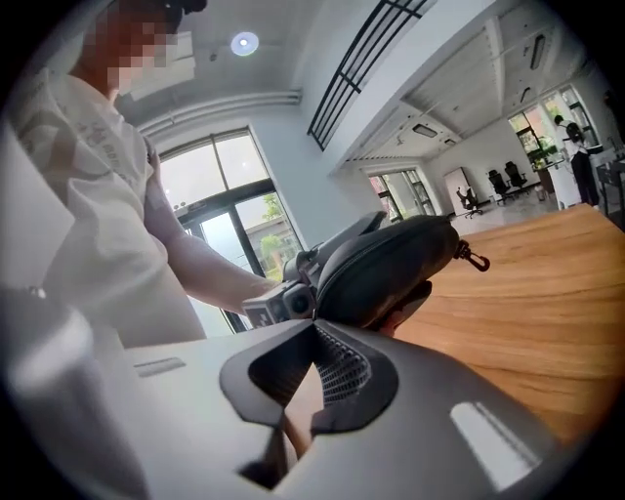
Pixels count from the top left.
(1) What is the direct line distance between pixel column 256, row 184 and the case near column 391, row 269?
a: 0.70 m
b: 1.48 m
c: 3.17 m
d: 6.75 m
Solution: c
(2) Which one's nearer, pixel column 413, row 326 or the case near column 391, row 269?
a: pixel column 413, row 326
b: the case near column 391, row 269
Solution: b
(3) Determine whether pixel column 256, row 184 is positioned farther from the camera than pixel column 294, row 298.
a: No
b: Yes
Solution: b
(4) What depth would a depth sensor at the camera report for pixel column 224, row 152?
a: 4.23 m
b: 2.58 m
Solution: b
